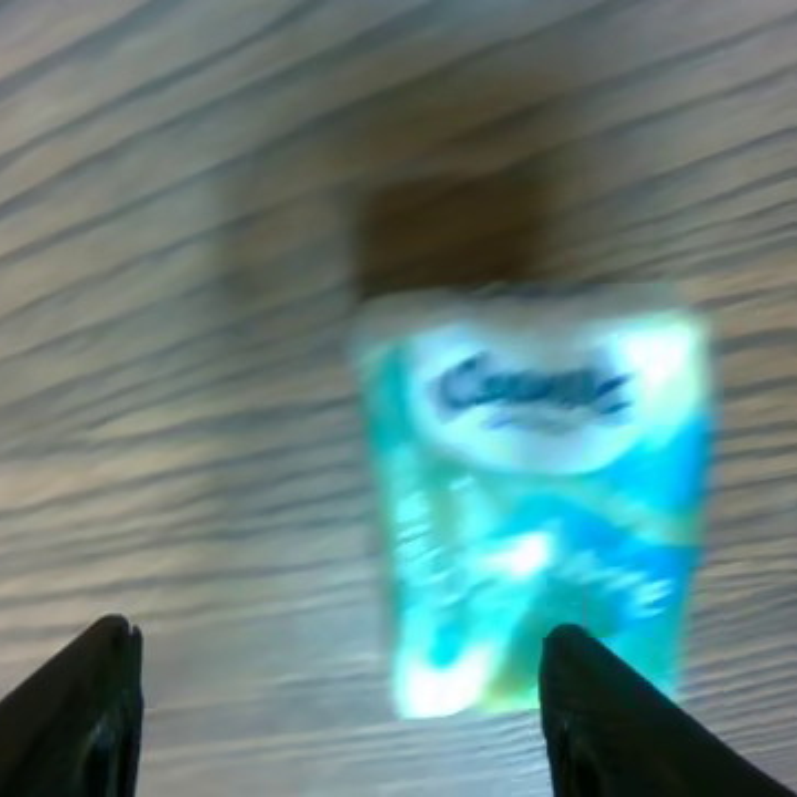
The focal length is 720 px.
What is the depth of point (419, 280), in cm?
12.6
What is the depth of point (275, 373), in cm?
13.4
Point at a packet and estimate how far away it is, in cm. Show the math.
Pixel: (534, 510)
Edges: (379, 507), (704, 484)
Apparent span = √((704 - 379)² + (507 - 484)²) = 326 px
Actual span ≈ 4.9 cm
Depth = focal length × actual span / apparent span = 720 × 4.9 / 326 = 10.8 cm
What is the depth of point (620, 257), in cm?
12.2
